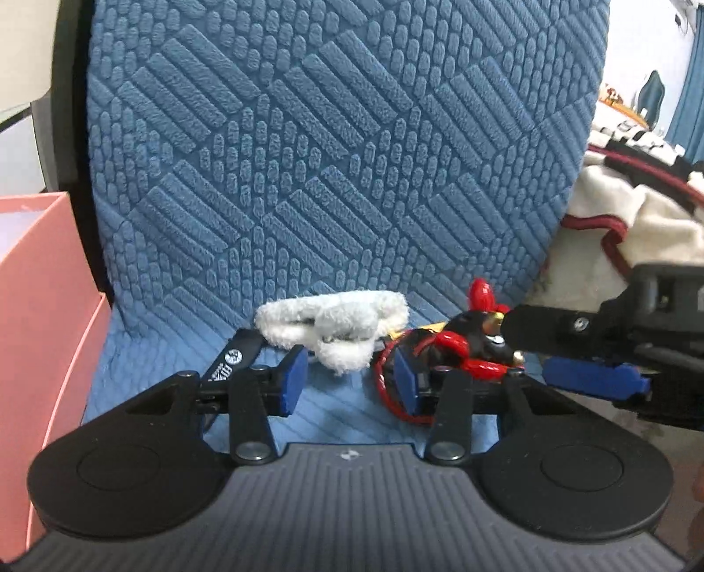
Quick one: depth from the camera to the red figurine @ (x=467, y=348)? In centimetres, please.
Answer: 15.3
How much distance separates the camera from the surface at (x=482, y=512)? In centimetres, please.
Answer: 4.3
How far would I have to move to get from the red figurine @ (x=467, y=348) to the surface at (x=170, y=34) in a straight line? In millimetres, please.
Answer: 230
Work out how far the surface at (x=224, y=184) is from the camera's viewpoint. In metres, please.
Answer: 0.183
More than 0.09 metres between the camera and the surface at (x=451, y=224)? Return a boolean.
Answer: true
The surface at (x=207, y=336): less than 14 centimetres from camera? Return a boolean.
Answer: false
